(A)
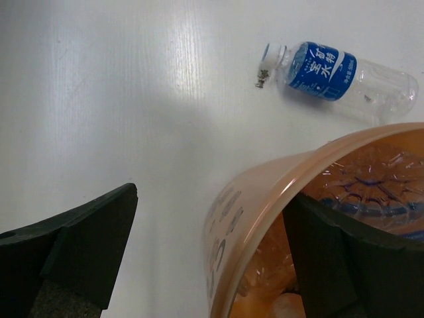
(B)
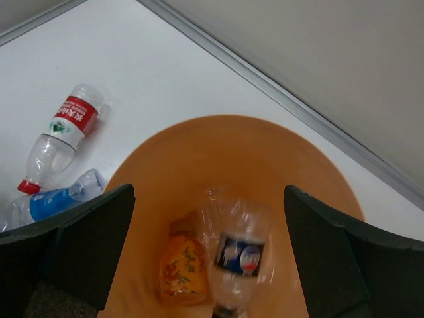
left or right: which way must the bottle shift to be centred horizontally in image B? right
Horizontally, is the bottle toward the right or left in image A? right
